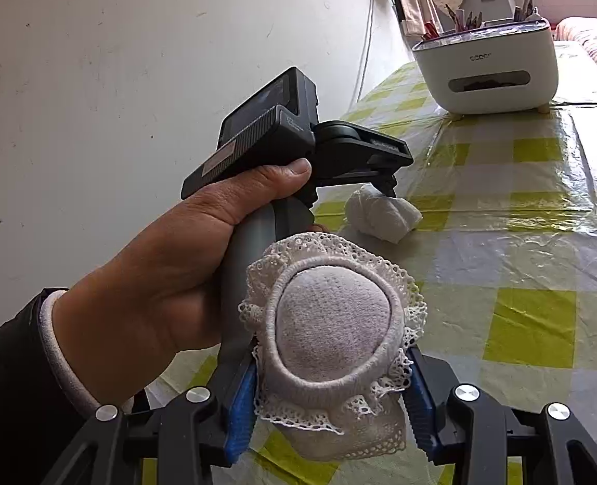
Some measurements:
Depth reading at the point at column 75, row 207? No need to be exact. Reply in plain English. The point at column 75, row 207 has a depth from the camera of 49 cm.
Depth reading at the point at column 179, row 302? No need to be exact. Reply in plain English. The point at column 179, row 302 has a depth from the camera of 14 cm.
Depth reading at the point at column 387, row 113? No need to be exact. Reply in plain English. The point at column 387, row 113 has a depth from the camera of 55 cm.
